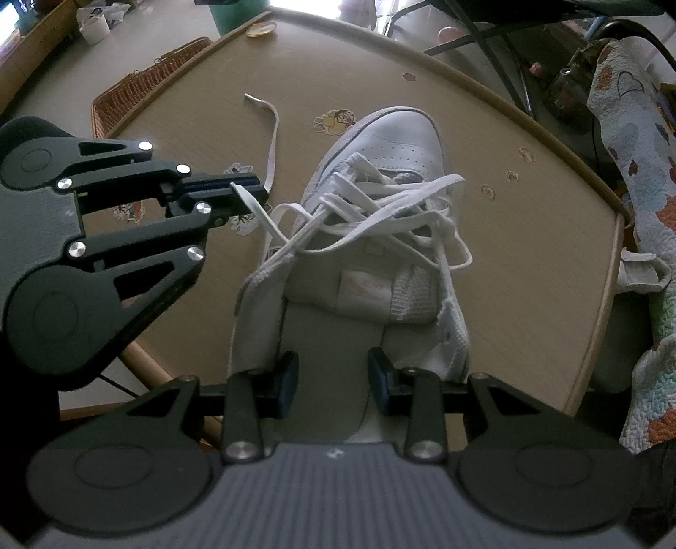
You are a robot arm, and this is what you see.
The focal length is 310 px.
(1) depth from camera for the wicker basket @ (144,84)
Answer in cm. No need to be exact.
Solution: approx. 62cm
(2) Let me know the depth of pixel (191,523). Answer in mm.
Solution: approx. 35mm
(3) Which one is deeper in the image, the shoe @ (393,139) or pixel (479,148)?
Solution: pixel (479,148)
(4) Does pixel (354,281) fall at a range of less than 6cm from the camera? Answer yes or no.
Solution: no
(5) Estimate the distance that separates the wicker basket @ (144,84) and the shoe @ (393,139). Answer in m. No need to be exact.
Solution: approx. 0.88m
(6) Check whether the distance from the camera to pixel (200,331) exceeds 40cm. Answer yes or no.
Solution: no
